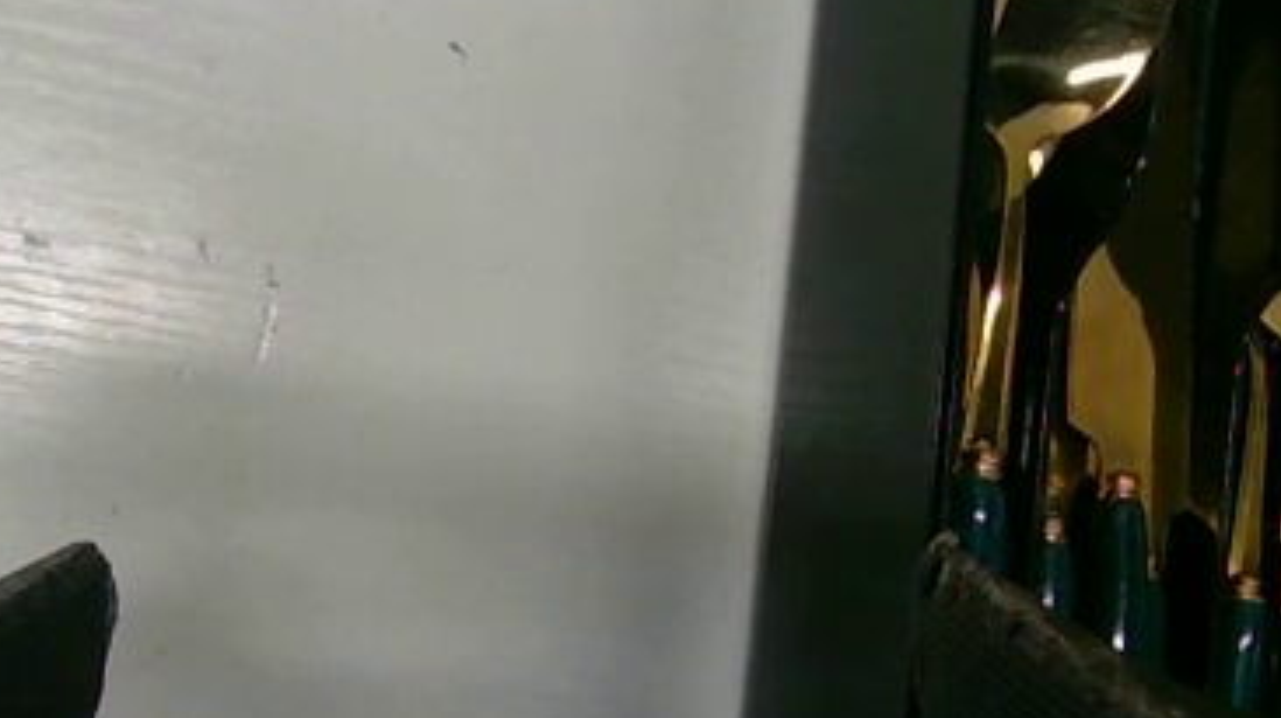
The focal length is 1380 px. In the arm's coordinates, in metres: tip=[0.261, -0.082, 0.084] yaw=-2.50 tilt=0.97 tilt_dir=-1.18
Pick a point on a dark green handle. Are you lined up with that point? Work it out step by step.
Dark green handle: at (1240, 621)
Going straight down, the gripper lands at: (364, 539)
Gap right in the picture ~ 0.163 m
Gap up in the picture ~ -0.017 m
Picture right, in the arm's axes = (cos(yaw), sin(yaw)) = (cos(-2.50), sin(-2.50)) = (-0.801, -0.598)
Picture up, in the arm's axes = (-sin(yaw), cos(yaw)) = (0.598, -0.801)
Move = gap right * picture right + gap up * picture up = 0.163 * (-0.801, -0.598) + (-0.017) * (0.598, -0.801) = (-0.141, -0.084) m
New position = tip + move = (0.261, -0.082) + (-0.141, -0.084) = (0.120, -0.166) m
Distance to move = sqrt((-0.141)**2 + (-0.084)**2) = 0.164 m
Lined up (within 0.02 m)? 0.164 >= 0.02, so no
